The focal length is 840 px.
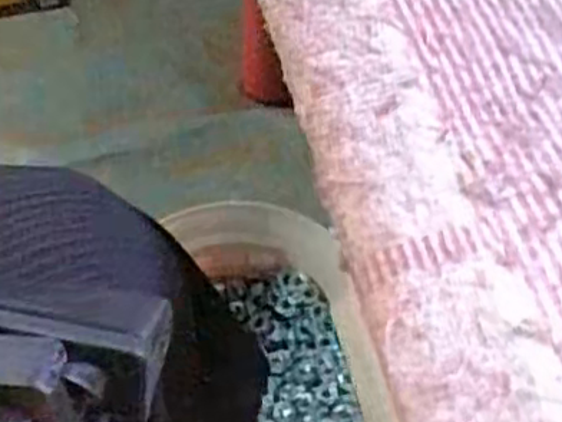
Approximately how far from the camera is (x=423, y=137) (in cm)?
25.4

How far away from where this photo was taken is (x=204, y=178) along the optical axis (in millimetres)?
848

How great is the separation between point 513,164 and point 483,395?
7.4cm

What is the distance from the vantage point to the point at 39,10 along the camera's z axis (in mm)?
901

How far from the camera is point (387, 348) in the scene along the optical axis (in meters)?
0.229

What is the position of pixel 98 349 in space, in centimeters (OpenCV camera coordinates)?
(-4.5, 3.4, 21.4)

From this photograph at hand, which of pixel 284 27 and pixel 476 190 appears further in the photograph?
pixel 284 27

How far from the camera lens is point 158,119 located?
2.829 ft

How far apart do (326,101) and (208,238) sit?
375mm

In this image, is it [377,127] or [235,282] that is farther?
[235,282]

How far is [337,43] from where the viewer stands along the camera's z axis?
0.274 metres

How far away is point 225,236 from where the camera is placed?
0.626 m

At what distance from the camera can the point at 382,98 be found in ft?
0.857

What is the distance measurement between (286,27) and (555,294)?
0.126 metres

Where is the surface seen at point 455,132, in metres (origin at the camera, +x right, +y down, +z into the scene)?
(0.054, -0.024, 0.256)

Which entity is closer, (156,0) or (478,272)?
(478,272)

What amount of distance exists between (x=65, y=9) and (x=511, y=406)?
791mm

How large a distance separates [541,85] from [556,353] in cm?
10.0

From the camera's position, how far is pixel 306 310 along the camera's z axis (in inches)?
26.32

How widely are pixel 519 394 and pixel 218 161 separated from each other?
0.650m

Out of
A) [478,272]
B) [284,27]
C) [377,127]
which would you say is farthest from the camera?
[284,27]

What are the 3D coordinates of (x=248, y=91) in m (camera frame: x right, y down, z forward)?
(-0.033, -0.122, 0.849)

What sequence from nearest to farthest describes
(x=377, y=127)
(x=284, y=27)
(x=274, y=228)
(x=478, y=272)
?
1. (x=478, y=272)
2. (x=377, y=127)
3. (x=284, y=27)
4. (x=274, y=228)
